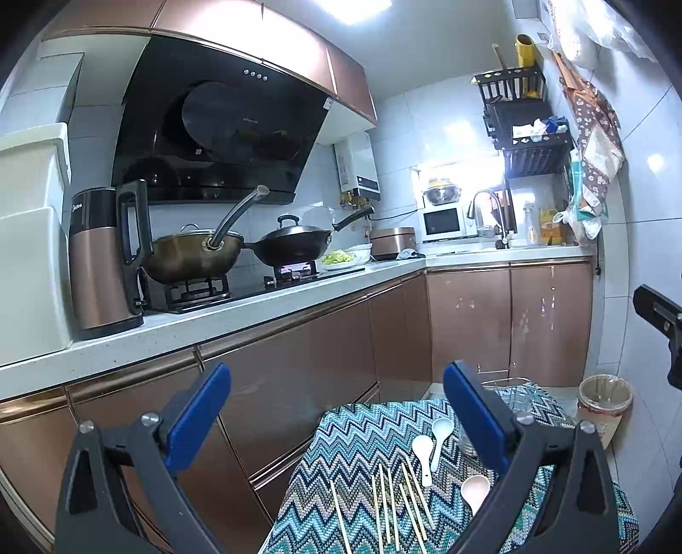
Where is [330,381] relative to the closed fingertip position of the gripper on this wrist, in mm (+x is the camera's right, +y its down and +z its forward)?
(-18, 225, 552)

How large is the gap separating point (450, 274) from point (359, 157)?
3.409 feet

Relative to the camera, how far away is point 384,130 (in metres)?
1.848

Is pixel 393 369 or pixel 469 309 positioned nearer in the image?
pixel 393 369

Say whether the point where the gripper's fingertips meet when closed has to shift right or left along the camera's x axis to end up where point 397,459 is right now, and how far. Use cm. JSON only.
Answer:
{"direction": "right", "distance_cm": 12.0}

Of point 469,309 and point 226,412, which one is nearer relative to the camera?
point 226,412

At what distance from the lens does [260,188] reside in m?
0.450

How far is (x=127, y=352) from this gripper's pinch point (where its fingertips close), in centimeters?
36.9

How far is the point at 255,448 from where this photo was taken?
470 millimetres

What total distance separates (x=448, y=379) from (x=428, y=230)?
6.067 feet

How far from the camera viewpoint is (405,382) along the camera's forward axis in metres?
1.082

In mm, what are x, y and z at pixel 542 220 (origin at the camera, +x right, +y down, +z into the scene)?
(1295, -418, 1235)

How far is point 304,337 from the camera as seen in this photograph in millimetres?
614

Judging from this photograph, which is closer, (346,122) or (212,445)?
(212,445)

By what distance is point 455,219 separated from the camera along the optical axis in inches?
64.51

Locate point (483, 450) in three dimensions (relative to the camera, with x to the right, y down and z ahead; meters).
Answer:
(0.054, 0.061, 0.071)

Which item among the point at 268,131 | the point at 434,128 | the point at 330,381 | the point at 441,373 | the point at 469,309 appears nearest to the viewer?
the point at 330,381

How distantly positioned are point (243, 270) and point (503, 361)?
1.369 meters

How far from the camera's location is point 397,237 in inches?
65.99

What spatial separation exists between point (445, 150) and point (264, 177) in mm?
1342

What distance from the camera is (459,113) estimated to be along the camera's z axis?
4.819ft

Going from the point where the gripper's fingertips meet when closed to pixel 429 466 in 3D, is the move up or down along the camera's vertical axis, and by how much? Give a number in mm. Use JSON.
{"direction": "down", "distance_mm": 310}

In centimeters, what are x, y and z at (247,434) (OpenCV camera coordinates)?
(-18.8, 30.8, 46.0)

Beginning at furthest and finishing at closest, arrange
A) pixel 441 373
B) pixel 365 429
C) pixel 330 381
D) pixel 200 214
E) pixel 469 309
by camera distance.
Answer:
pixel 441 373
pixel 469 309
pixel 200 214
pixel 330 381
pixel 365 429

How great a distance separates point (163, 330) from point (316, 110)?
1.100 meters

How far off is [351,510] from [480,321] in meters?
1.130

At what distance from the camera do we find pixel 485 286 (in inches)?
44.94
